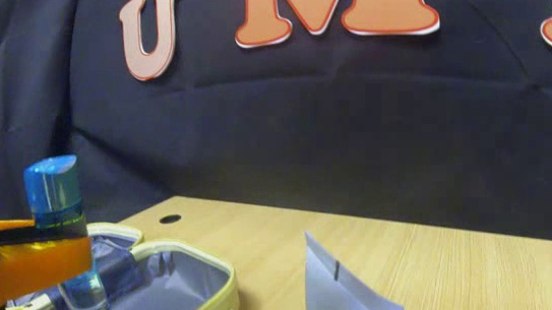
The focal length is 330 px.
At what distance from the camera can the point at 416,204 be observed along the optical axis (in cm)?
53.9

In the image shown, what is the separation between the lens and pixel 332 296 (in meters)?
0.09

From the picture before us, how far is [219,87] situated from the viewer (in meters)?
0.67

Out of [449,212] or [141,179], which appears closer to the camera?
[449,212]

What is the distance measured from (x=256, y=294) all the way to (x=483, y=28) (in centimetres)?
54.1

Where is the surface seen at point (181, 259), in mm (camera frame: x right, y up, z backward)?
(-142, -163, -443)

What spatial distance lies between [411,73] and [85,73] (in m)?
1.00

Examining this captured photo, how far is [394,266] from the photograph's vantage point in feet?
1.41

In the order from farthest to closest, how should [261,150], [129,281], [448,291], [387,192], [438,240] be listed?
[261,150] → [387,192] → [438,240] → [129,281] → [448,291]

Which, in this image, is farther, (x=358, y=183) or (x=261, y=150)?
(x=261, y=150)

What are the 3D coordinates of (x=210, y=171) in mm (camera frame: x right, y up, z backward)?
(-153, -38, -768)

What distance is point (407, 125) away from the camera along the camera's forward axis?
49.8cm

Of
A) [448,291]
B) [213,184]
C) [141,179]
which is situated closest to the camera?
[448,291]

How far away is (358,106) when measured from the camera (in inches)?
20.92

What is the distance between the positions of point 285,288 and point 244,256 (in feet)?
0.41

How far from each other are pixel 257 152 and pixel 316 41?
11.06 inches

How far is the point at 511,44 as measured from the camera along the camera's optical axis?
36.2cm

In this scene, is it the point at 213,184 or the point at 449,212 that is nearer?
the point at 449,212

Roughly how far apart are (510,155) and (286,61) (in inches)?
16.28

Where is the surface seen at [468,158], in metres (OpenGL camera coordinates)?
(0.300, 0.008, -0.461)

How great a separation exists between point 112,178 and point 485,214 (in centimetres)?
100.8

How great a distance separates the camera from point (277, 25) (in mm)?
554

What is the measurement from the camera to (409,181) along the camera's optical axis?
0.53 meters
